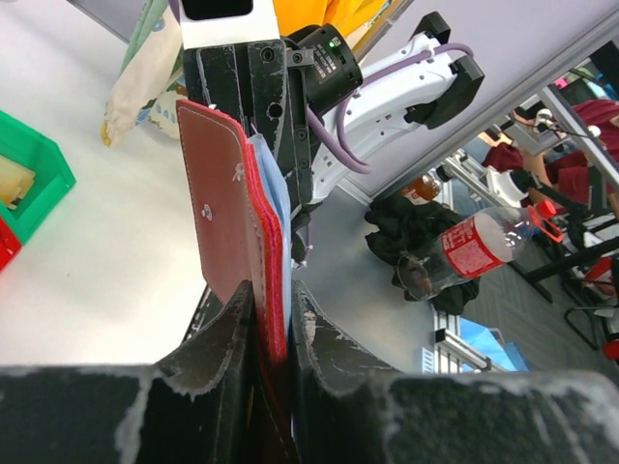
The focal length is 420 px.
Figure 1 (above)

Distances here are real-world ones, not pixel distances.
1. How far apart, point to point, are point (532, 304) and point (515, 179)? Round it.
242 centimetres
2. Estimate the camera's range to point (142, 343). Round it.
53 centimetres
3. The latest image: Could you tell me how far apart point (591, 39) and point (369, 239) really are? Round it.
51 centimetres
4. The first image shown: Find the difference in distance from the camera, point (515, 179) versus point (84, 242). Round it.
96 centimetres
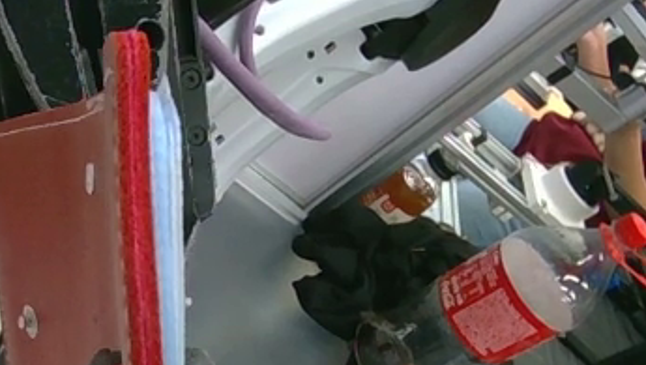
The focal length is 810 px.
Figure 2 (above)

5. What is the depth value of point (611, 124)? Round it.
112 centimetres
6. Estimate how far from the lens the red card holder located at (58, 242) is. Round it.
15 centimetres
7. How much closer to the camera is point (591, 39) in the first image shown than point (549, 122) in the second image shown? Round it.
127 centimetres
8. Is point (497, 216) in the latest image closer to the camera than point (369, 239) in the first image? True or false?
false
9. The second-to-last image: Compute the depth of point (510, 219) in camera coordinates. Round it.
79 centimetres
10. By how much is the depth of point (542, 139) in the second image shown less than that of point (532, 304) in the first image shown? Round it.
160 centimetres
